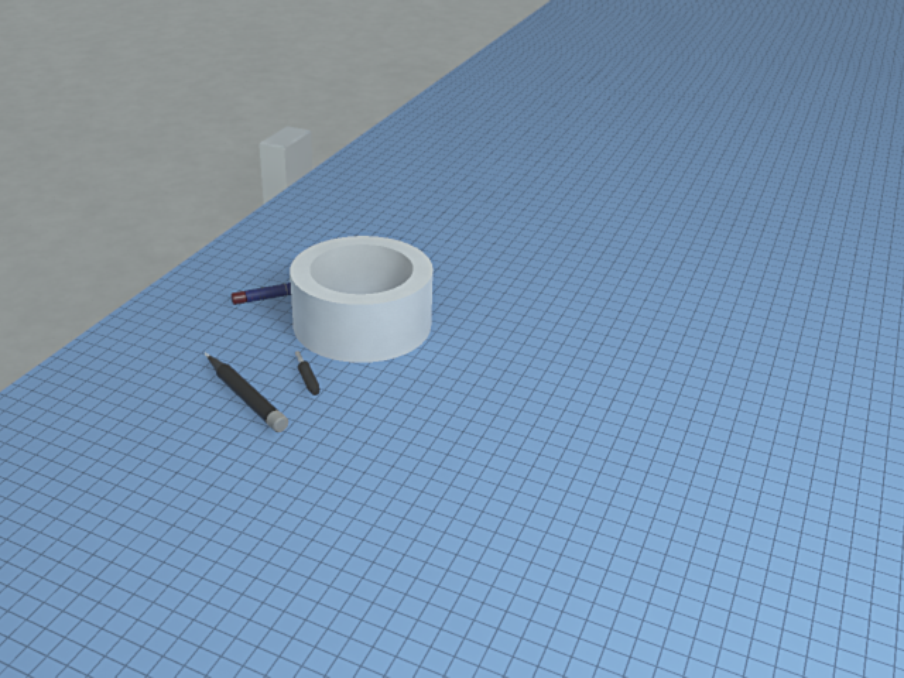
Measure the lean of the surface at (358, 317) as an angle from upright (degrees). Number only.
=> 0
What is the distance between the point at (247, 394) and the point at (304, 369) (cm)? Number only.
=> 4.8
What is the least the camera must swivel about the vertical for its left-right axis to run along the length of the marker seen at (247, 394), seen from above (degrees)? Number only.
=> 50
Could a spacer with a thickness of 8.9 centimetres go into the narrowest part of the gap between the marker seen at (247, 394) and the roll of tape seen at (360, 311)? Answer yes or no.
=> No
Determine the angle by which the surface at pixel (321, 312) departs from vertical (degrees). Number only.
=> 0
